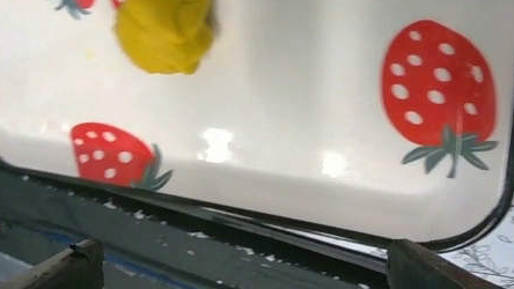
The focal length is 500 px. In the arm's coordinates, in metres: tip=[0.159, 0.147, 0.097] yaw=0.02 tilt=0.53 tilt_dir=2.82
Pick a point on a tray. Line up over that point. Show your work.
Tray: at (336, 125)
Spot straight below the gripper: (352, 101)
Error right in the picture ≈ -0.005 m
Error up in the picture ≈ -0.014 m
Picture right, in the arm's axes = (cos(yaw), sin(yaw)) = (cos(0.02), sin(0.02)) = (1.000, 0.020)
Picture up, in the arm's axes = (-sin(yaw), cos(yaw)) = (-0.020, 1.000)
Move = error right × picture right + error up × picture up = -0.005 × (1.000, 0.020) + (-0.014) × (-0.020, 1.000) = (-0.005, -0.014) m
New position = tip + move = (0.159, 0.147) + (-0.005, -0.014) = (0.154, 0.133) m
Length of the move = √((-0.005)² + (-0.014)²) = 0.015 m
Lined up already (within 0.02 m)? 0.015 < 0.02, so yes
